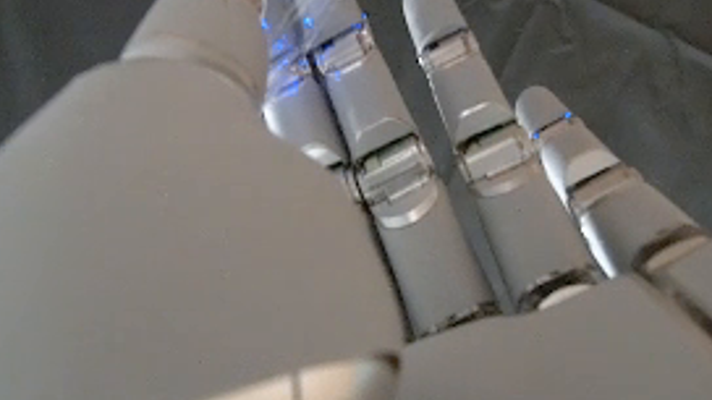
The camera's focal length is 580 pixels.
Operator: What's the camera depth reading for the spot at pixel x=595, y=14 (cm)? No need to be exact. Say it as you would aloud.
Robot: Fifty-three centimetres
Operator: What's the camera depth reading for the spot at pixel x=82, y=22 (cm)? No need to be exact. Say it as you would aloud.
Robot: Eighty centimetres
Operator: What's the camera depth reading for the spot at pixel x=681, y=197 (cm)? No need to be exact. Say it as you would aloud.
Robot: Fifty-three centimetres
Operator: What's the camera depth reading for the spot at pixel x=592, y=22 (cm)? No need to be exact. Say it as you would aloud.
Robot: Fifty-three centimetres
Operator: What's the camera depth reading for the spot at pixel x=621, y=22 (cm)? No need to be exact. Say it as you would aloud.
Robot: Fifty-two centimetres
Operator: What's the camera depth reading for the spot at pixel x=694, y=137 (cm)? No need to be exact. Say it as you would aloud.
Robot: Fifty-two centimetres
